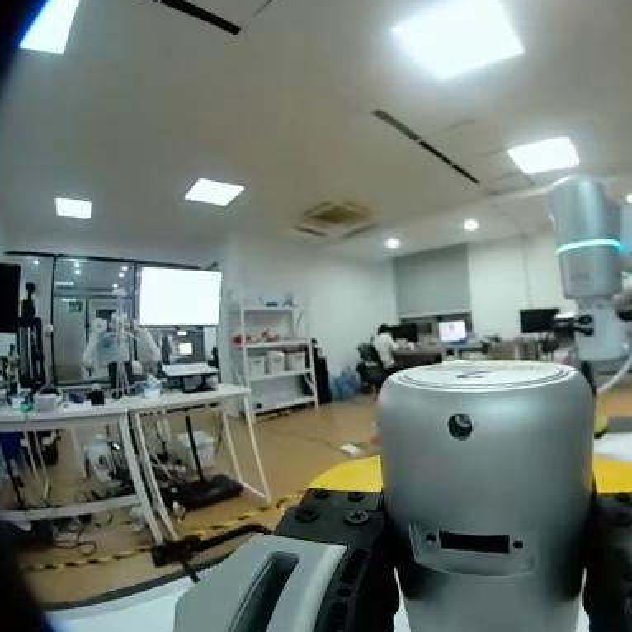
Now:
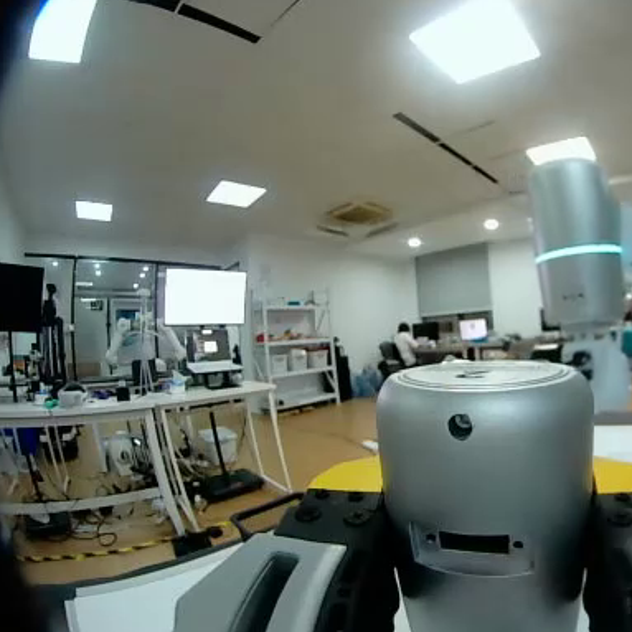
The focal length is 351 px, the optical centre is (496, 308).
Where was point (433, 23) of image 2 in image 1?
[415, 18]
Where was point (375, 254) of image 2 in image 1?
[354, 255]
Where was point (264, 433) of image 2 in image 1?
[242, 437]
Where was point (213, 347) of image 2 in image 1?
[188, 349]
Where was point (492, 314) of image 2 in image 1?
[471, 316]
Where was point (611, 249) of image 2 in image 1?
[614, 244]
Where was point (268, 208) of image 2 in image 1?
[246, 207]
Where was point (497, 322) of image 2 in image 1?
[476, 324]
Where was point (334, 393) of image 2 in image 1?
[312, 396]
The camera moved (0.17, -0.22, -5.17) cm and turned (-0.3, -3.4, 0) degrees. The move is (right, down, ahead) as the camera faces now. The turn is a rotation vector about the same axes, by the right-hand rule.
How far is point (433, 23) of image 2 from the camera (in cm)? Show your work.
Match in image 1: (415, 18)
Lens distortion: too large to triangulate
Depth ≈ 139.9 cm
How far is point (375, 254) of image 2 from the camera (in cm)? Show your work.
Match in image 1: (354, 255)
Lens distortion: too large to triangulate
Depth ≈ 576.1 cm
